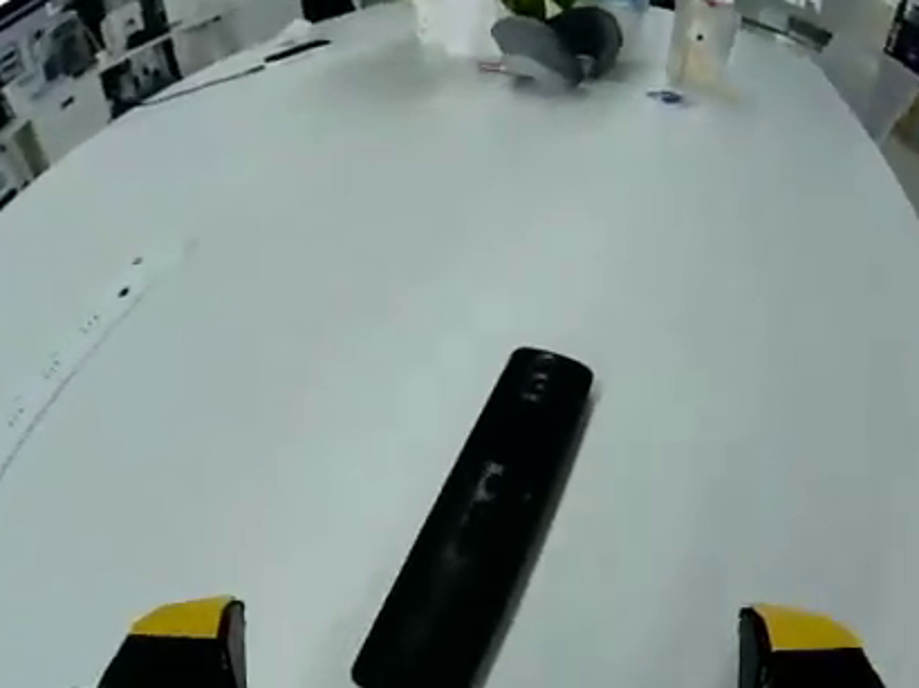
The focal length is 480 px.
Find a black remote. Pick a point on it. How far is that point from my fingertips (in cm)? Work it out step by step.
Where the fingertips would meet: at (489, 561), depth ≈ 12.4 cm
Black remote: at (435, 626), depth ≈ 14.2 cm
Forward = object depth - fingertip depth = 14.2 - 12.4 = 1.8 cm
Right of the fingertips ≈ -1.8 cm
Down from the fingertips ≈ 3.2 cm
Straight-line distance = sqrt(forward^2 + right^2 + down^2) = sqrt(1.8^2 + (-1.8)^2 + 3.2^2) = 4.1 cm
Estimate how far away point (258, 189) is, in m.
0.320
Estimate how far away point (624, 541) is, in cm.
17.1
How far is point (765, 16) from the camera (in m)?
4.094
